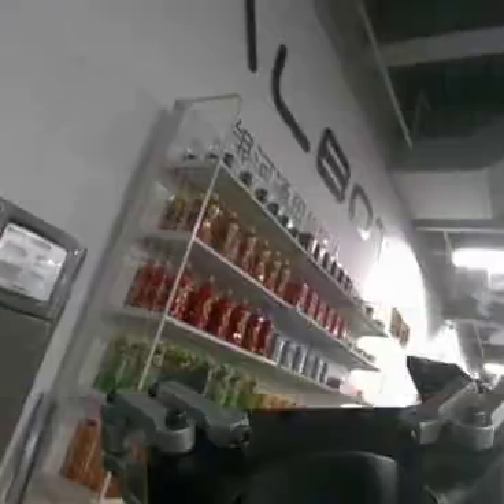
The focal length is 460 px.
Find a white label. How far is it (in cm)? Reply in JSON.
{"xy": [28, 262], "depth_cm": 64.8}
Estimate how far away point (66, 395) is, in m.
1.681
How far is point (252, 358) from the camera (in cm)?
217.6
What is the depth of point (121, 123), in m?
1.802
